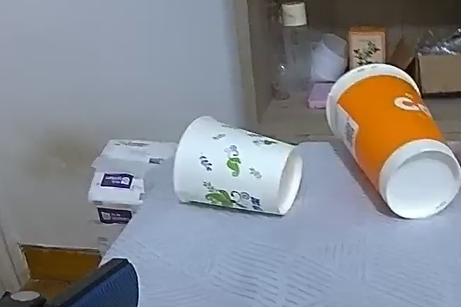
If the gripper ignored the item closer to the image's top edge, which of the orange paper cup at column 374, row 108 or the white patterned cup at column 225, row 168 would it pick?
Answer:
the white patterned cup
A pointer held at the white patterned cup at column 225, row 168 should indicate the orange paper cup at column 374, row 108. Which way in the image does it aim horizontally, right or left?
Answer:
right
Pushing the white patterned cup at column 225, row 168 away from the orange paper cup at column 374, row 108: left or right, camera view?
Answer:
left
